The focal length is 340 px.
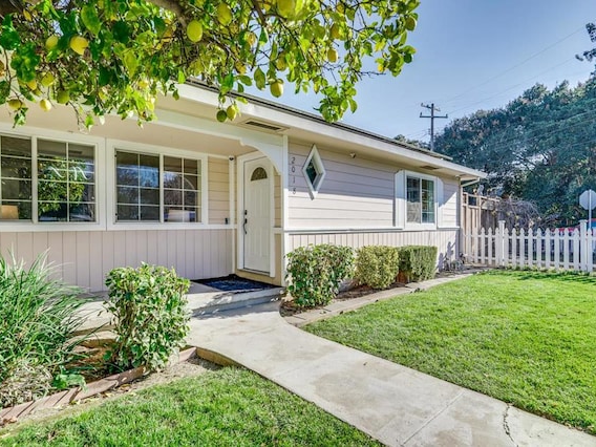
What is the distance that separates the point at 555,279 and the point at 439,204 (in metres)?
3.20

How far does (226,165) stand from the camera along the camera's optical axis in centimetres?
673

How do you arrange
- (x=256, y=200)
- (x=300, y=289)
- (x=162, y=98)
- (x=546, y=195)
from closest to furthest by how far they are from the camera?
(x=162, y=98) < (x=300, y=289) < (x=256, y=200) < (x=546, y=195)

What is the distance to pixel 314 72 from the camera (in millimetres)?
2043

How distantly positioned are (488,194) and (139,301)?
992 inches

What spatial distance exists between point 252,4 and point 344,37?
61 centimetres

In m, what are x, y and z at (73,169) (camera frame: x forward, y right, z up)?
(5.03, -3.43, 0.83)

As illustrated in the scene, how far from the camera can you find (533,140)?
20445 millimetres

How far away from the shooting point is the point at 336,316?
187 inches

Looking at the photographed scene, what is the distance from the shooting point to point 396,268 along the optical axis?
6651 millimetres

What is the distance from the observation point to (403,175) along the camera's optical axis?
8432mm

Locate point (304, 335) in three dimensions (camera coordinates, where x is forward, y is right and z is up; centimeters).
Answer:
(387, 7, -129)

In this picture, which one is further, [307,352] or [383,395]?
[307,352]

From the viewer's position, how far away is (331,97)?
2062mm

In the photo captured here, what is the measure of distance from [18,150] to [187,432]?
470 cm

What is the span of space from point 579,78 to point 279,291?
26668mm

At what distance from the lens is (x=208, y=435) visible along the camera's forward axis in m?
2.03

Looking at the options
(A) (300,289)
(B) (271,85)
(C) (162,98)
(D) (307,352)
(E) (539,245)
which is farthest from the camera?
(E) (539,245)

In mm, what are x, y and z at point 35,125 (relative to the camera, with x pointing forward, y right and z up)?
(4522, -3629, 1354)

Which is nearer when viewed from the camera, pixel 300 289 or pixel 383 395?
pixel 383 395

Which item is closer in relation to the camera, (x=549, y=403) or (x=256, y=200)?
(x=549, y=403)

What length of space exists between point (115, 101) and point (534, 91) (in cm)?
2795

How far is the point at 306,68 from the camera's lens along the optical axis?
6.52 ft
